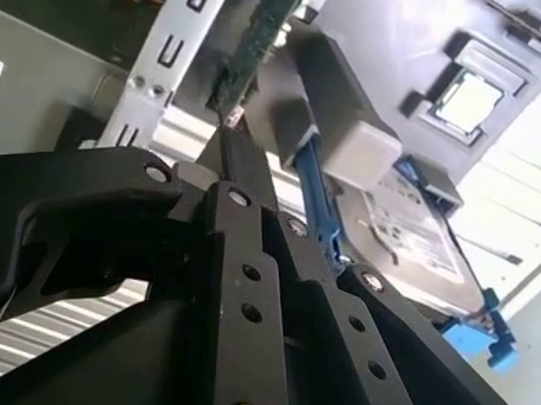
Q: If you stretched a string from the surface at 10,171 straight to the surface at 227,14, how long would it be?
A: 0.279m
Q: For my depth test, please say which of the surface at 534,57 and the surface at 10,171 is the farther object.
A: the surface at 534,57
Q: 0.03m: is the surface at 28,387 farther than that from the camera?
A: yes
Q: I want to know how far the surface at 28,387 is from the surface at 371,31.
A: 0.328m
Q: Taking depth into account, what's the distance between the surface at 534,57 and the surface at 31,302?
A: 0.364m
